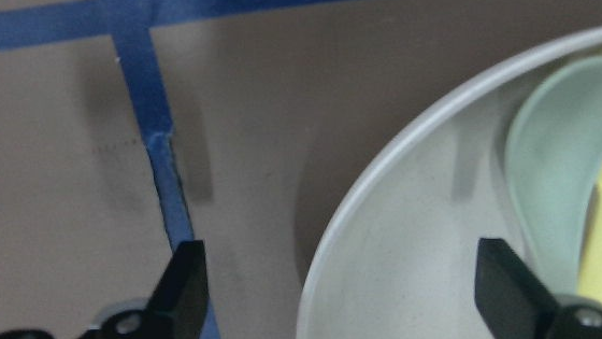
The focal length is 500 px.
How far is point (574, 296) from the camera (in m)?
0.178
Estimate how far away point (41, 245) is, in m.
0.162
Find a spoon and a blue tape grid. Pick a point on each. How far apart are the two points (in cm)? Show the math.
Spoon: pixel (565, 128), depth ≈ 15.0 cm
Blue tape grid: pixel (123, 18), depth ≈ 13.3 cm
Gap across the image ≈ 12.9 cm
Depth gap = 15.0 − 13.3 = 1.7 cm
Distance = √(gap across the image² + depth gap²) = √(12.9² + 1.7²) = 13.0 cm
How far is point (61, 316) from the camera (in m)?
0.177
